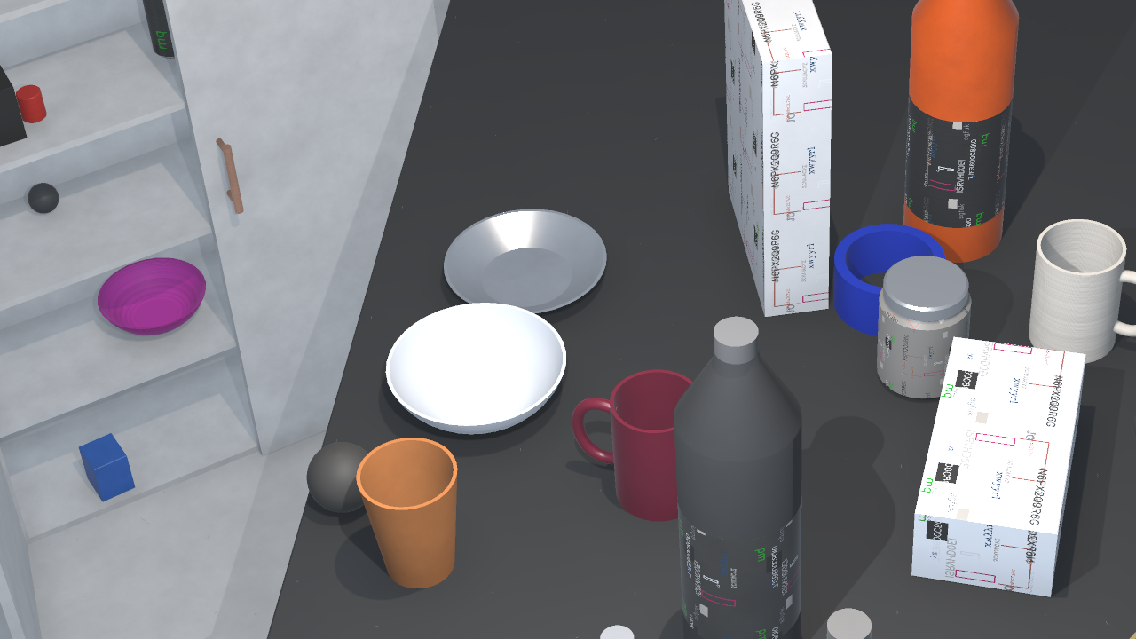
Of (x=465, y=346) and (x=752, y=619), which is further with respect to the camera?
(x=465, y=346)

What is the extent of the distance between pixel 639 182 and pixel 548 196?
0.086m

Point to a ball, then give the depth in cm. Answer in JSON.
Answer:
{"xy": [336, 477], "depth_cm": 183.7}

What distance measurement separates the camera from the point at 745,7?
74.72 inches

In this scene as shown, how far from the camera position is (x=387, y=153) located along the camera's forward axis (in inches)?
119.55

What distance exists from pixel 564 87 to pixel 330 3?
0.652 meters

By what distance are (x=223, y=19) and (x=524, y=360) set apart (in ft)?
3.212

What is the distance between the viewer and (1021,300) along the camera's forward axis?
2015mm

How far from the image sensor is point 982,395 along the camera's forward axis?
182.8 cm

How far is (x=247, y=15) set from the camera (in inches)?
110.47

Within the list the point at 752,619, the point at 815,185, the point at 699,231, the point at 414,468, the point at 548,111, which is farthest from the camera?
the point at 548,111

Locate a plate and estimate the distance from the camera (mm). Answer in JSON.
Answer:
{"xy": [525, 260], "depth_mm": 2091}

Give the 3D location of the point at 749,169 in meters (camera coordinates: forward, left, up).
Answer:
(1.993, -0.156, 0.129)

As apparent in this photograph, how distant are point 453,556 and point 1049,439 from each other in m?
0.470

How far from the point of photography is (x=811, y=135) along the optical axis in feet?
6.213

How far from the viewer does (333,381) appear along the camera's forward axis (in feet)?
10.579

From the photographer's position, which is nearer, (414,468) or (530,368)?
(414,468)

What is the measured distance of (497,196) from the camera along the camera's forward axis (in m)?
2.169

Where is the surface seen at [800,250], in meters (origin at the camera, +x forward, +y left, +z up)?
(1.974, -0.197, 0.058)
